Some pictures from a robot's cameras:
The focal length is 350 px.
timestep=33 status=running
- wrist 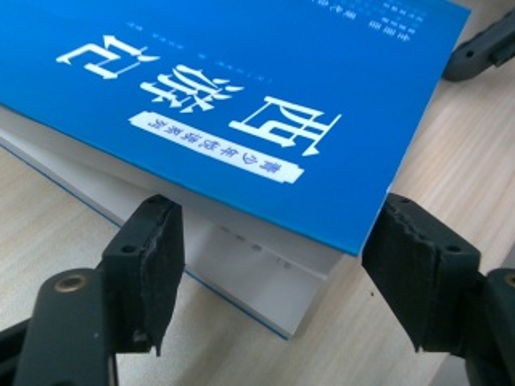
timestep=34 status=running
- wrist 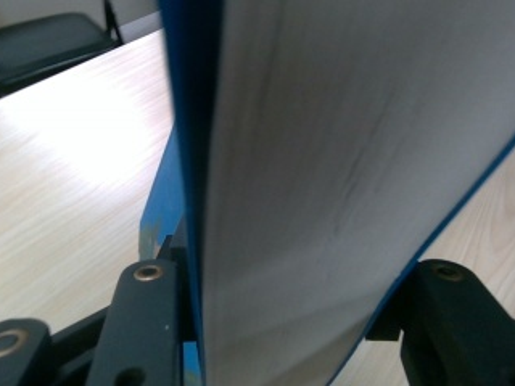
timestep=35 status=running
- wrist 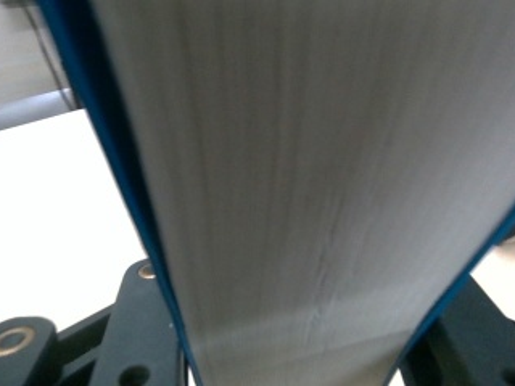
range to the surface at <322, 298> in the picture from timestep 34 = 2.7 inches
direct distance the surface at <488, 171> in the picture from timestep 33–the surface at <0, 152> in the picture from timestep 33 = 8.8 inches
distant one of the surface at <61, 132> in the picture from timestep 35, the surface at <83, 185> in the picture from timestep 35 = the surface at <61, 132> in the picture from timestep 35
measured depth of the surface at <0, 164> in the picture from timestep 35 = 14.3 inches
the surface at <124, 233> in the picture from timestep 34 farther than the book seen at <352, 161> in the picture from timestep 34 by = 9.0 inches
